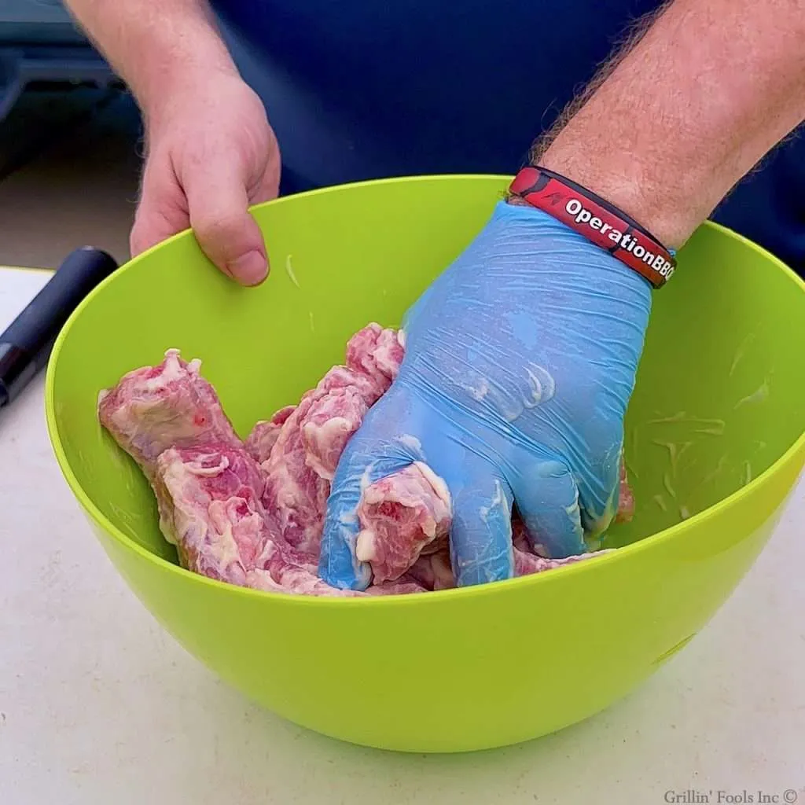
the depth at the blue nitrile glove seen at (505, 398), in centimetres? Around 55.8 centimetres.
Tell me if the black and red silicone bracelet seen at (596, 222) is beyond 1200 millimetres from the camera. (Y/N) N.
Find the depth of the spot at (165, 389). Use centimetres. Around 58.6 centimetres.
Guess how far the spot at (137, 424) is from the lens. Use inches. Around 22.9 inches.
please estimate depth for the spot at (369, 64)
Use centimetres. Around 74.6 centimetres.
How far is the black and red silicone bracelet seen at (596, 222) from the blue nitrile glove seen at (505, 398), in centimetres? Around 8.0 centimetres.
